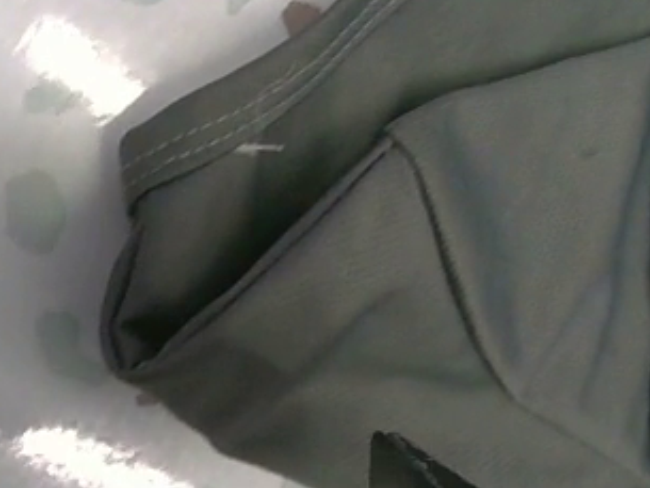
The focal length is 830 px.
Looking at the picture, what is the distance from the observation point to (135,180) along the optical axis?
15.5cm

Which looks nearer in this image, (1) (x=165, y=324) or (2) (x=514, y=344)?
(1) (x=165, y=324)

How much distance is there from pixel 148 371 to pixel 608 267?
12.1 centimetres

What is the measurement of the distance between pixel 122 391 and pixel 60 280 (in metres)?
0.027

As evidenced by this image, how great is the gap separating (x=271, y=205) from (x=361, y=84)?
31mm

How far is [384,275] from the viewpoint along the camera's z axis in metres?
0.181

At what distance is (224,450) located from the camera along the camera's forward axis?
176 millimetres

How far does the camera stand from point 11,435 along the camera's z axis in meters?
0.157

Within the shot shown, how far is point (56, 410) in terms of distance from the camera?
16.0cm

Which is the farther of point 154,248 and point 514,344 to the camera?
point 514,344

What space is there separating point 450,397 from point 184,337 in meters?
0.078

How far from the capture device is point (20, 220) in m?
0.150

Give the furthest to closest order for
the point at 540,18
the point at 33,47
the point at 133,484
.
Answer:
the point at 540,18, the point at 133,484, the point at 33,47

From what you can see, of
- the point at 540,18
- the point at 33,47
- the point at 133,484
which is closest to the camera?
the point at 33,47

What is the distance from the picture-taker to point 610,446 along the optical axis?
0.229 metres

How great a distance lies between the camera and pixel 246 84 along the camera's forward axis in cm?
16.2

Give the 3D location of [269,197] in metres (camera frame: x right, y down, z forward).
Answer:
(-0.011, -0.009, 0.168)

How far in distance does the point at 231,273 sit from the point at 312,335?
0.022m

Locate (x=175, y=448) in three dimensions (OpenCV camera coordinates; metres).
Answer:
(-0.032, 0.044, 0.174)

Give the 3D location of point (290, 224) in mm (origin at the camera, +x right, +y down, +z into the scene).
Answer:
(-7, -4, 171)

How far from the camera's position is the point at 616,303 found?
8.64 inches

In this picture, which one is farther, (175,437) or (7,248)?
(175,437)
